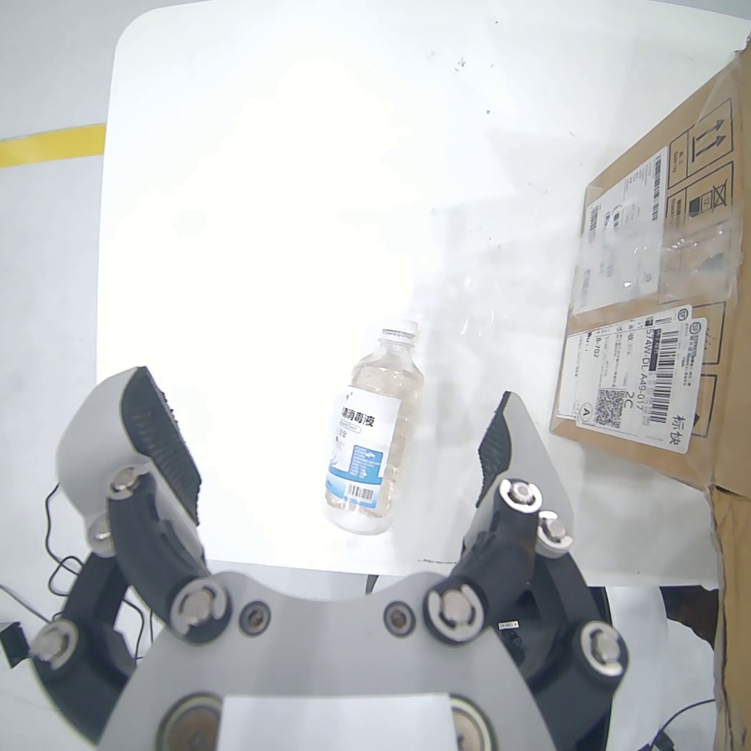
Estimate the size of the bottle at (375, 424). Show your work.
Real span ≈ 17.9 cm
Opposite edges: (351, 531), (399, 320)
Apparent span = √((399 − 351)² + (531 − 320)²) = 216 px
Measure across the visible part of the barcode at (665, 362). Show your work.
Real span ≈ 5.4 cm
Opposite edges: (657, 422), (670, 331)
Apparent span = √((670 − 657)² + (422 − 331)²) = 92 px
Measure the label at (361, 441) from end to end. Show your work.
Real span ≈ 9.0 cm
Opposite edges: (348, 503), (373, 393)
Apparent span = √((373 − 348)² + (503 − 393)²) = 113 px
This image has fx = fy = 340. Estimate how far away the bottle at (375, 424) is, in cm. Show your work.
Distance from the camera = focal length × real span / apparent span = 340 × 17.9 / 216 = 28.2 cm
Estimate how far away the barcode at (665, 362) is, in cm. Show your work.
Distance from the camera = focal length × real span / apparent span = 340 × 5.4 / 92 = 20.0 cm
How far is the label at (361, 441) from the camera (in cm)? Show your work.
Distance from the camera = focal length × real span / apparent span = 340 × 9.0 / 113 = 27.1 cm
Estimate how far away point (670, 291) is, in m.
0.189
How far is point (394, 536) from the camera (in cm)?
33.7
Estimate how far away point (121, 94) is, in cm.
35.3
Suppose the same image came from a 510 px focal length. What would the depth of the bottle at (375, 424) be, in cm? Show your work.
Distance from the camera = focal length × real span / apparent span = 510 × 17.9 / 216 = 42.3 cm
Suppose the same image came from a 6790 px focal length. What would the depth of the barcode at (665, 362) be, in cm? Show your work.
Distance from the camera = focal length × real span / apparent span = 6790 × 5.4 / 92 = 398.5 cm
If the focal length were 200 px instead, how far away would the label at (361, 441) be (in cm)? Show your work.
Distance from the camera = focal length × real span / apparent span = 200 × 9.0 / 113 = 15.9 cm
